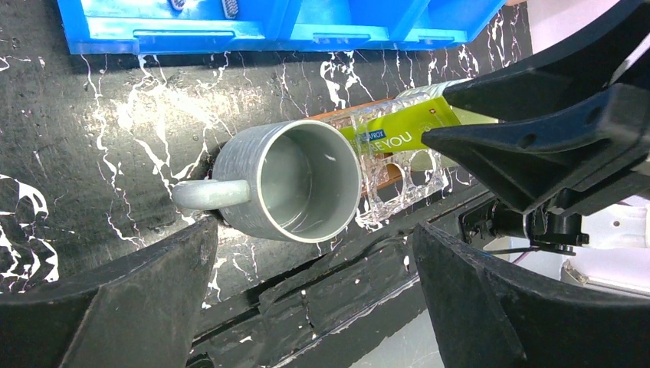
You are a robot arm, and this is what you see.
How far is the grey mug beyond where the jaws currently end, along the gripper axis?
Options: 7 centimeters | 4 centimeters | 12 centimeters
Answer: 12 centimeters
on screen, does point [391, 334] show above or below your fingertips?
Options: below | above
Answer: below
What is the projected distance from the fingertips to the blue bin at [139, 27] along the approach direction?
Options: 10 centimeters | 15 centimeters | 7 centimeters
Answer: 15 centimeters
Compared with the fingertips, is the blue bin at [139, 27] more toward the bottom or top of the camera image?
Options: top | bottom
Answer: top
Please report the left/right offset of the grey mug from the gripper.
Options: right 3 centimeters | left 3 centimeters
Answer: left 3 centimeters
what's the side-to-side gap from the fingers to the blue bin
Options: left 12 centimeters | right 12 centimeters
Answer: left 12 centimeters
